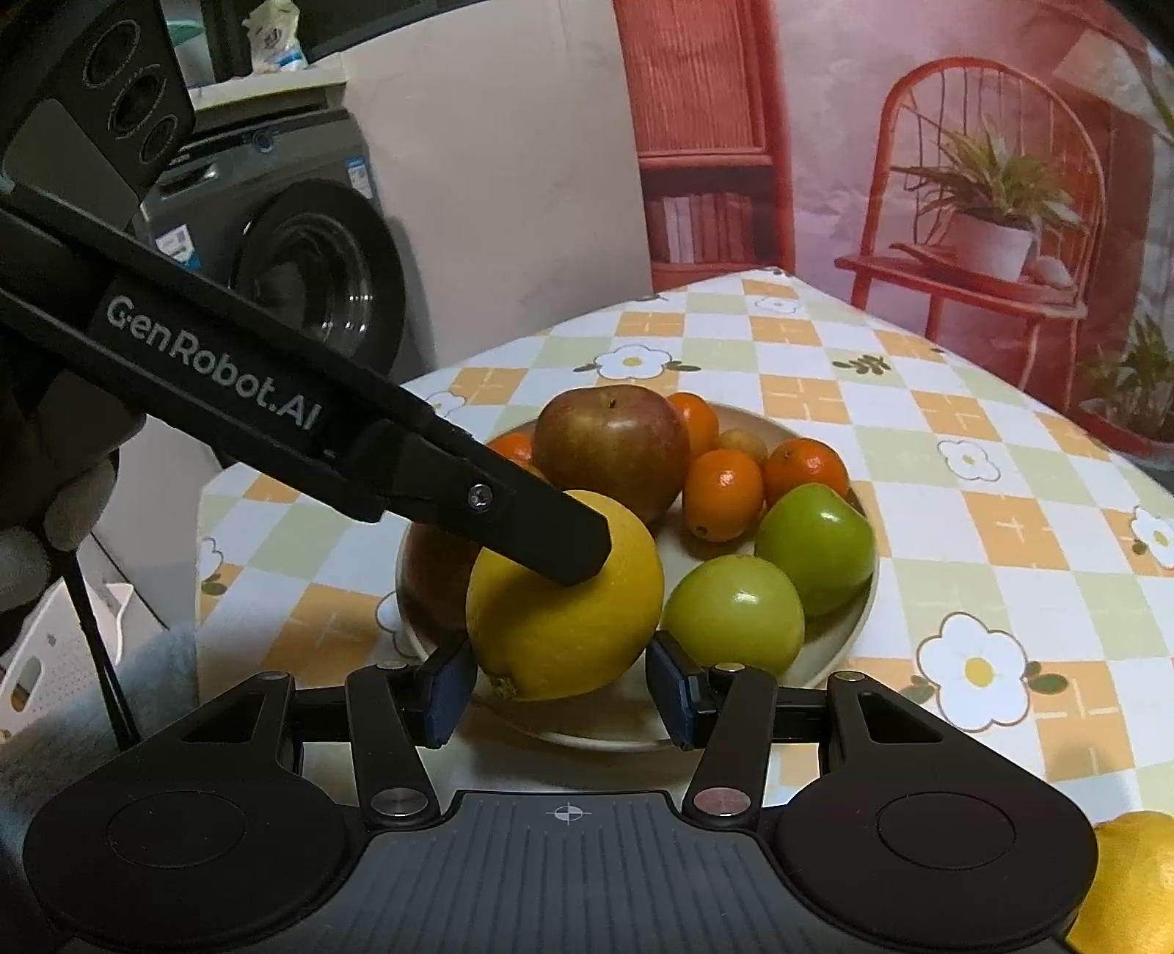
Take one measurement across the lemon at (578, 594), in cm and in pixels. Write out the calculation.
Actual span ≈ 5.2 cm
Edges: (478, 663), (654, 542)
Span in the image = √((654 − 478)² + (663 − 542)²) = 214 px
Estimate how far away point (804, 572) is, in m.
0.173
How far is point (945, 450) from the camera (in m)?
0.265
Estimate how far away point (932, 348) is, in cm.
36.7
